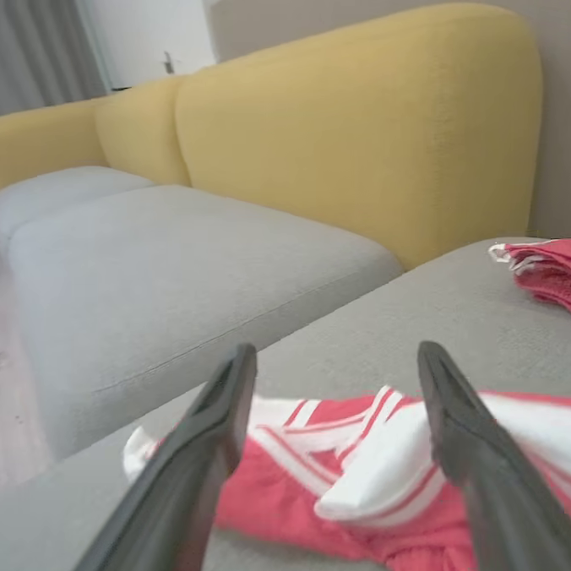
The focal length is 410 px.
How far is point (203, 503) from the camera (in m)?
0.070
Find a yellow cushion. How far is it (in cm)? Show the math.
Location: (362, 127)
Edges: (340, 30), (402, 263)
Size in the image = sqrt((402 - 340)**2 + (263 - 30)**2) = 241 px
Physical size ~ 43.5 cm
Depth = focal length * physical size / size in the image = 410 * 43.5 / 241 = 74.0 cm
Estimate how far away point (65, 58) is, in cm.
269.9
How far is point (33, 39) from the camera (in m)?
2.555
